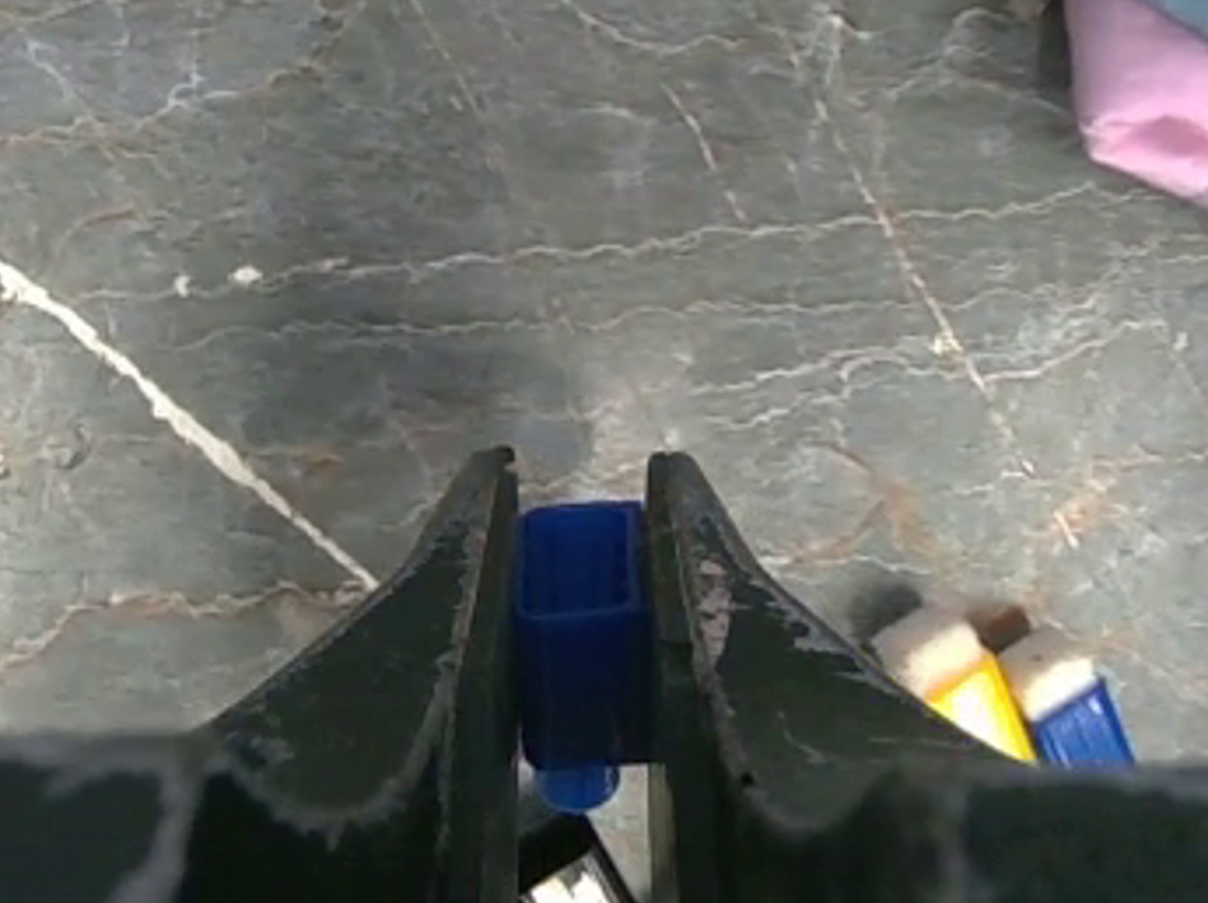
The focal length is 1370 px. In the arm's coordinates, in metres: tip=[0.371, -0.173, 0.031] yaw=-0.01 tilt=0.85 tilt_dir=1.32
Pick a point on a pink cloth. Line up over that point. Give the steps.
Pink cloth: pixel (1174, 110)
Spot straight below the gripper: (588, 485)
Gap right in the image ≈ 0.070 m
Gap up in the image ≈ 0.041 m
Image right, in the arm's axes = (cos(yaw), sin(yaw)) = (cos(-0.01), sin(-0.01)) = (1.000, -0.010)
Image up, in the arm's axes = (-sin(yaw), cos(yaw)) = (0.010, 1.000)
Move = gap right × image right + gap up × image up = 0.070 × (1.000, -0.010) + 0.041 × (0.010, 1.000) = (0.070, 0.040) m
Goal = tip + move = (0.371, -0.173) + (0.070, 0.040) = (0.441, -0.133) m
Length of the move = √(0.070² + 0.040²) = 0.081 m
Lined up to begin with (within 0.02 m)? 0.081 ≥ 0.02, so no
